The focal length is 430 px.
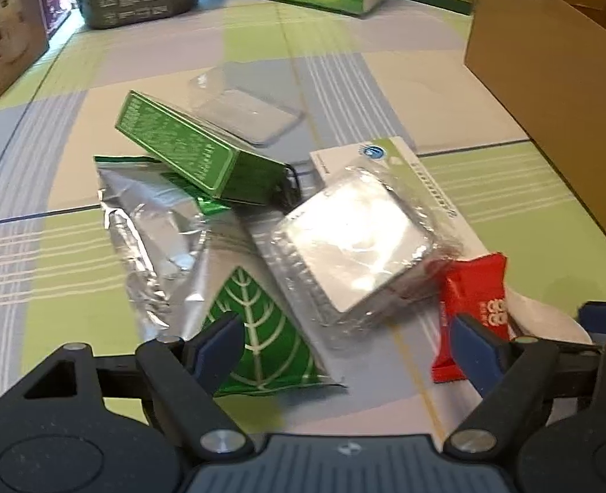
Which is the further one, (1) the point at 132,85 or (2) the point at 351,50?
(2) the point at 351,50

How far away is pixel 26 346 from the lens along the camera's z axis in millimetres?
211

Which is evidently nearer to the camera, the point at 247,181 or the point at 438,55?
the point at 247,181

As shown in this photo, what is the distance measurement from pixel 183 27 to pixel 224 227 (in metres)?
0.371

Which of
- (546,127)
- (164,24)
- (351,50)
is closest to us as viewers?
(546,127)

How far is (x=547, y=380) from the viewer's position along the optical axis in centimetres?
7.6

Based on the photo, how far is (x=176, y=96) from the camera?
364 millimetres

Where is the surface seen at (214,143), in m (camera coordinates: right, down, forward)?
(-0.051, -0.058, 0.235)

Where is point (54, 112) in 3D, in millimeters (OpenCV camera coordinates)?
(-247, -124, 355)

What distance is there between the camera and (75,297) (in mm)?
235

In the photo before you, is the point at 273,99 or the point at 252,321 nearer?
the point at 252,321

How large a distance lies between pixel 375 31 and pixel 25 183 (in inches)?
15.96

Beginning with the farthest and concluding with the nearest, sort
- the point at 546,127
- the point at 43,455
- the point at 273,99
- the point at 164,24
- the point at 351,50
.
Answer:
the point at 164,24
the point at 351,50
the point at 273,99
the point at 546,127
the point at 43,455

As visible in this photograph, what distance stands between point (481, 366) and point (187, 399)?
79 millimetres

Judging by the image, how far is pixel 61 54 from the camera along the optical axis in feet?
1.416

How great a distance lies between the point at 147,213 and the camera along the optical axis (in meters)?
0.223

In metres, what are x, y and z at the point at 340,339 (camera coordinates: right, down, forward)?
(0.019, 0.049, 0.222)

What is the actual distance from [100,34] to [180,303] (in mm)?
450

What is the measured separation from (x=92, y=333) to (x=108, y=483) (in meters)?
0.193

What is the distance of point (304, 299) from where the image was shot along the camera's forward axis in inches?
8.12

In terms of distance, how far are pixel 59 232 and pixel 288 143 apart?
18.3 centimetres

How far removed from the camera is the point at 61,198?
0.285m

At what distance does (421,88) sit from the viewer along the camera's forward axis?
14.88 inches
